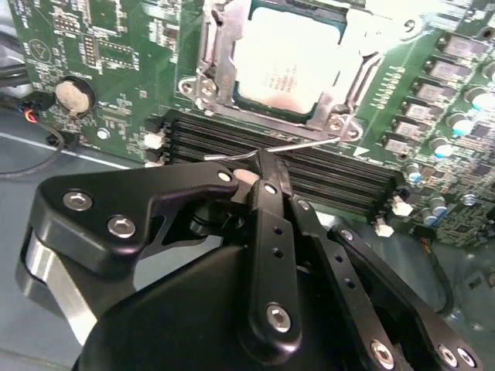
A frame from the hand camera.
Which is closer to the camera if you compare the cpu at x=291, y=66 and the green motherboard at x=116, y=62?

The cpu

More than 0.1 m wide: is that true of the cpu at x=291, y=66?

No

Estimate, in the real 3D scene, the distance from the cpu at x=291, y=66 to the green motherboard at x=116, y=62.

9.6 cm

